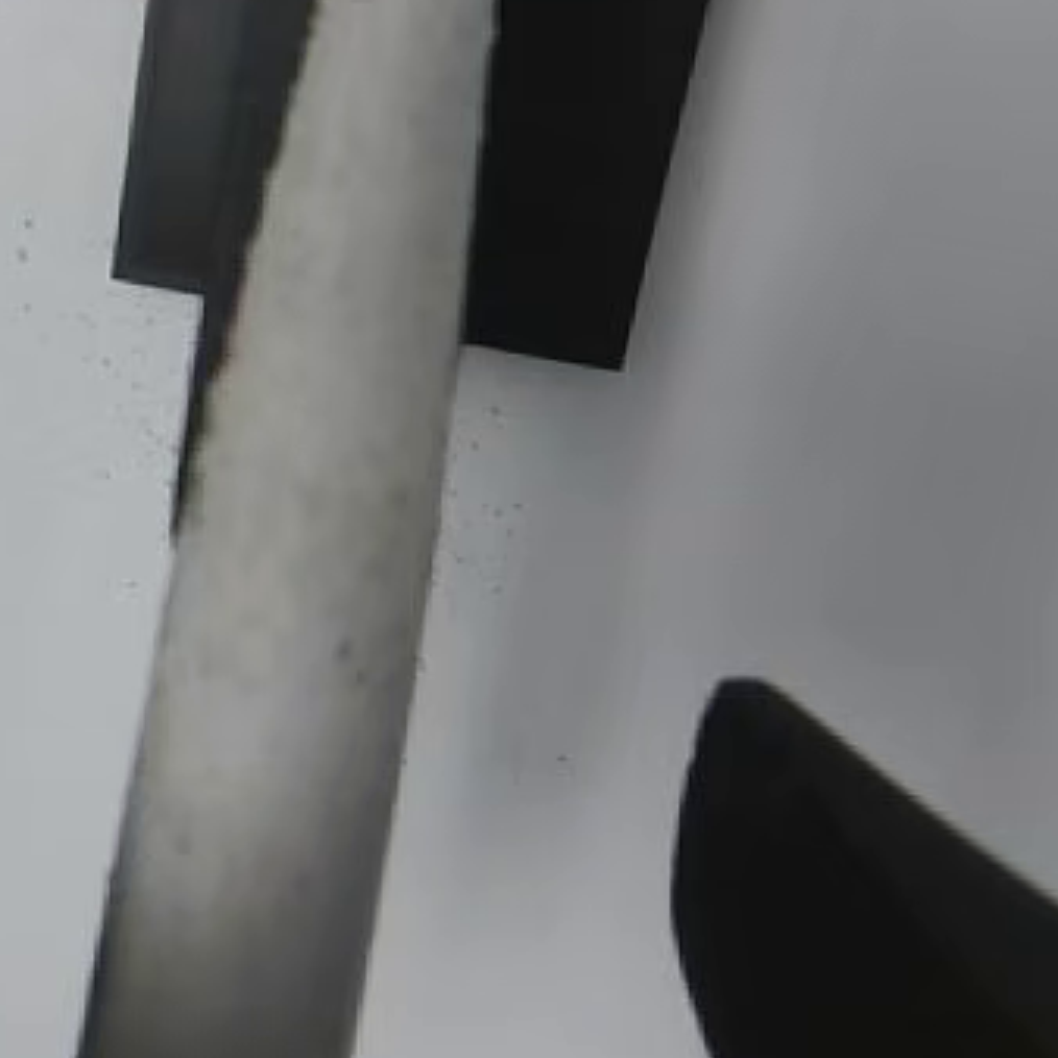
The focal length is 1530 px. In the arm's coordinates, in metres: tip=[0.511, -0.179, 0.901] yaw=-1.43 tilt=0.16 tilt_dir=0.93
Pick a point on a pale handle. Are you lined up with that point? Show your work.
Pale handle: pixel (308, 621)
Where the gripper would land: (298, 818)
Error right in the picture ≈ 0.002 m
Error up in the picture ≈ 0.024 m
Picture right, in the arm's axes = (cos(yaw), sin(yaw)) = (cos(-1.43), sin(-1.43)) = (0.140, -0.990)
Picture up, in the arm's axes = (-sin(yaw), cos(yaw)) = (0.990, 0.140)
Move = error right · picture right + error up · picture up = 0.002 · (0.140, -0.990) + 0.024 · (0.990, 0.140) = (0.024, 0.001) m
Goal = tip + move = (0.511, -0.179) + (0.024, 0.001) = (0.535, -0.178) m
Distance to move = √(0.024² + 0.001²) = 0.024 m
Lined up (within 0.02 m)? 0.024 ≥ 0.02, so no
